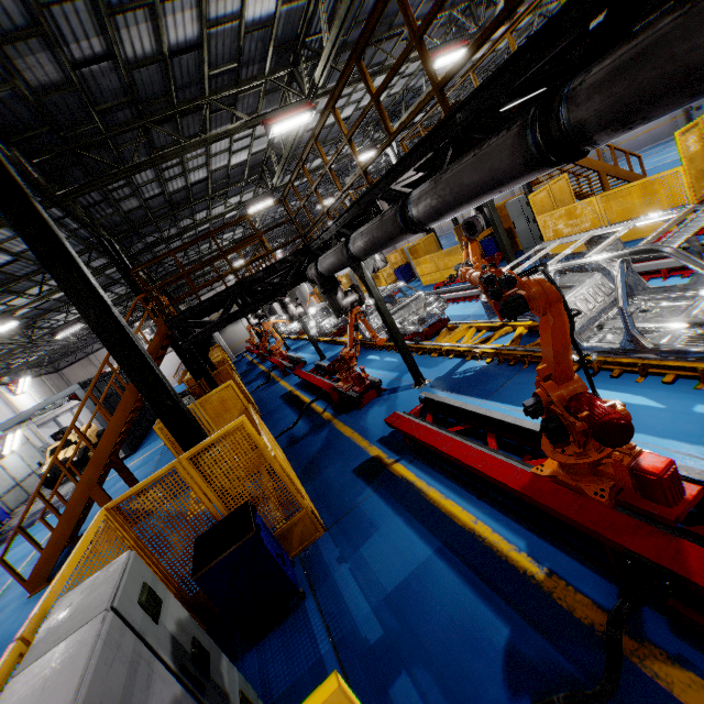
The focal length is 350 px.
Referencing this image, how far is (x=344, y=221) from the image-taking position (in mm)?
6930

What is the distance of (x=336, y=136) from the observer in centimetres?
1898

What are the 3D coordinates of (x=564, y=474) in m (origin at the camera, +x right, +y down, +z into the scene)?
(2.17, 1.25, 3.58)

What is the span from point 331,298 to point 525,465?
5.73 metres

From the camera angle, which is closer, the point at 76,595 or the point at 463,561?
the point at 76,595

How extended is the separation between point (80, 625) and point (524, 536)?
3.91 metres

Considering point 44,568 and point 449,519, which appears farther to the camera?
point 44,568

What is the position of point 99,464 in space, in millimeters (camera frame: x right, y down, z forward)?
(-6617, 2955, 9227)

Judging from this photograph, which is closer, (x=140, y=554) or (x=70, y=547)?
(x=140, y=554)

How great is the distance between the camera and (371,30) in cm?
394

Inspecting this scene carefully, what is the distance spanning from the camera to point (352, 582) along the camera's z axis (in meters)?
4.34

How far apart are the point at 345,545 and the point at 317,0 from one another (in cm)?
1180

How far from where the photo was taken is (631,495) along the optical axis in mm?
3158

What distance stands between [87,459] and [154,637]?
22626mm

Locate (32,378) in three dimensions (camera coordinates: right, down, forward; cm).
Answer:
(-3106, 262, 3422)

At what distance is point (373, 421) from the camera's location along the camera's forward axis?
792cm

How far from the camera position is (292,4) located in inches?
329

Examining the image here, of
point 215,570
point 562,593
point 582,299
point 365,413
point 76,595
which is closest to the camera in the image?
point 76,595

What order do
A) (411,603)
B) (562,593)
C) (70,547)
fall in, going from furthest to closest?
(70,547) → (411,603) → (562,593)

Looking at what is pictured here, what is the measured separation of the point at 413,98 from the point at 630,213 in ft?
49.2

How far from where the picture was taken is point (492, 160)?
298 centimetres

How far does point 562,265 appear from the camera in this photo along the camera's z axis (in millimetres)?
5082

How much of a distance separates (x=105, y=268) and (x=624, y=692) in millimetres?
19317
